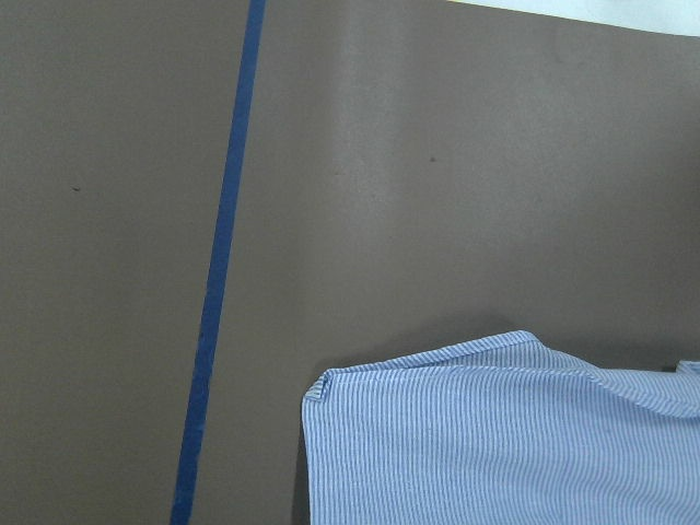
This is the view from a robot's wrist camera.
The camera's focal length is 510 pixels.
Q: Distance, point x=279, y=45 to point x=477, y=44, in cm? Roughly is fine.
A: 13 cm
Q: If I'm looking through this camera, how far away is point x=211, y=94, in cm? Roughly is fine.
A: 31 cm
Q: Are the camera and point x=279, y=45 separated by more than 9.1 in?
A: yep
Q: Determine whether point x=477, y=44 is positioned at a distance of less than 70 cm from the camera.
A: yep
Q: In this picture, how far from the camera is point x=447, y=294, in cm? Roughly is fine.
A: 30 cm
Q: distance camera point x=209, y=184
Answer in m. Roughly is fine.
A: 0.30 m
